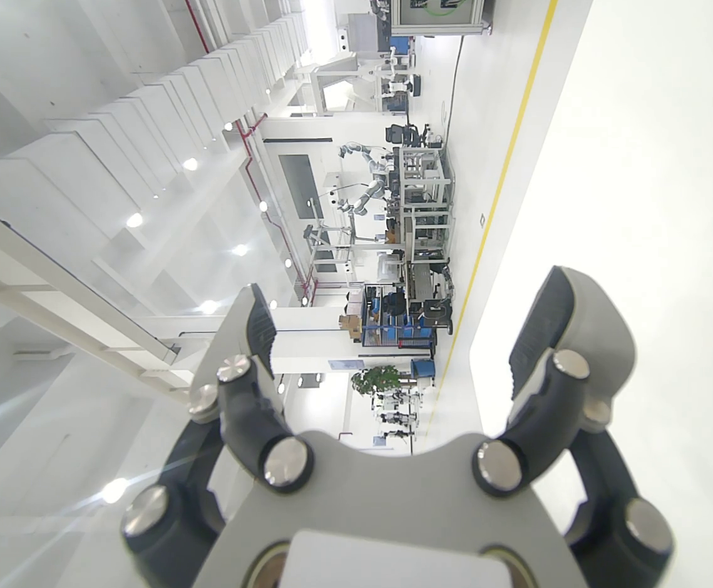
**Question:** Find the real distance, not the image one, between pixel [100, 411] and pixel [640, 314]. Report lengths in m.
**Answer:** 6.483

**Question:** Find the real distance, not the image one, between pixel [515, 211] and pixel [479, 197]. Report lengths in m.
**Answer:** 0.944

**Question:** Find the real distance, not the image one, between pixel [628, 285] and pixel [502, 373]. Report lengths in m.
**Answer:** 0.441

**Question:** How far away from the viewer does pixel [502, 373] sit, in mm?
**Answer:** 658

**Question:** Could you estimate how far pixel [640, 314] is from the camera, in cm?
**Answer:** 26.0

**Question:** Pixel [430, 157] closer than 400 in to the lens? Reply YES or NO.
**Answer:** YES.

